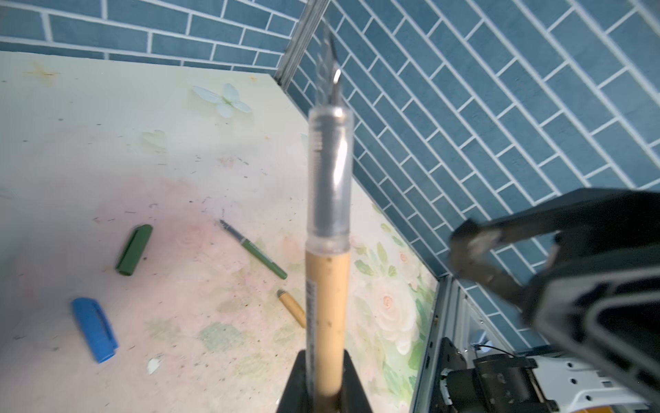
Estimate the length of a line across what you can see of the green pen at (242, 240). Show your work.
True span ≈ 12.4 cm
Edges: (219, 221), (286, 277)
Span in the image = √((286 - 219)² + (277 - 221)²) = 87 px
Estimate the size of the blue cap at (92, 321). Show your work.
True span ≈ 6.0 cm
Edges: (80, 297), (110, 357)
Span in the image = √((110 - 80)² + (357 - 297)²) = 67 px
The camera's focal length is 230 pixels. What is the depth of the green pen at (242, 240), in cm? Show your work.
Distance = focal length · true span / span in the image = 230 · 12.4 / 87 = 32.8 cm
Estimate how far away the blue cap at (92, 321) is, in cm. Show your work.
Distance = focal length · true span / span in the image = 230 · 6.0 / 67 = 20.6 cm
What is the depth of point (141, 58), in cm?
40.1
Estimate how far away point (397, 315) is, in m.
0.460
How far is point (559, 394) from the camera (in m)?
0.298
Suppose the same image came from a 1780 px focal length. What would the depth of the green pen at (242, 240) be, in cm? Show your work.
Distance = focal length · true span / span in the image = 1780 · 12.4 / 87 = 253.7 cm
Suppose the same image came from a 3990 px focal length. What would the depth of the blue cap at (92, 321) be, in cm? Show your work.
Distance = focal length · true span / span in the image = 3990 · 6.0 / 67 = 357.3 cm
